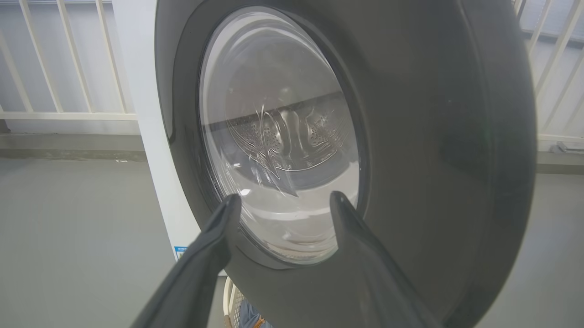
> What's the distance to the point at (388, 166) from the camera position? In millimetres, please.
136 millimetres
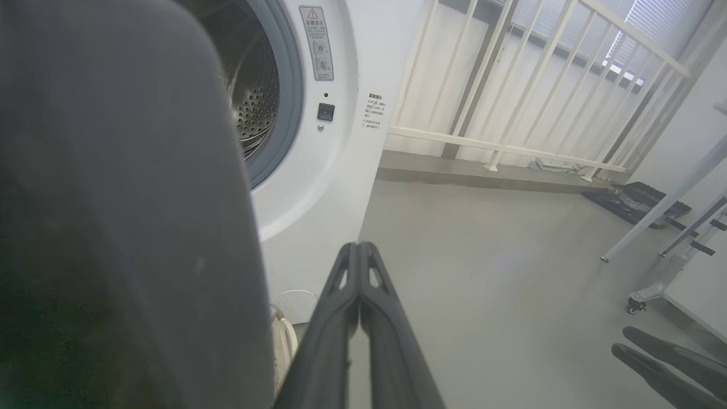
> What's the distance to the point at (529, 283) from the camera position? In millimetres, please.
934 millimetres
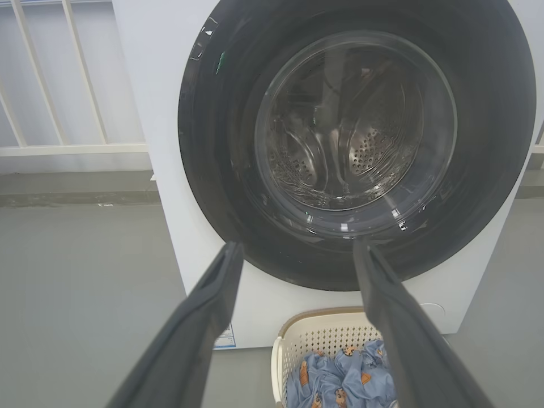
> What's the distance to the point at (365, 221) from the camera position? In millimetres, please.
476 millimetres
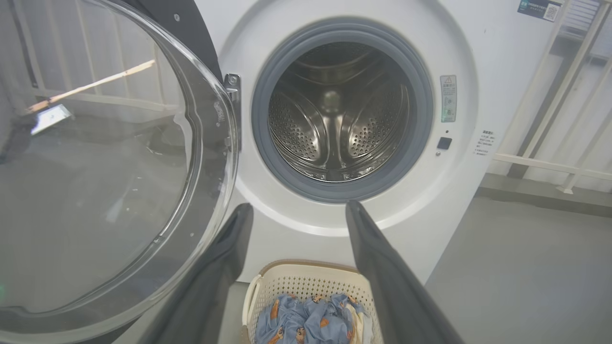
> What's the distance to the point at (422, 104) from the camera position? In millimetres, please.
404 millimetres
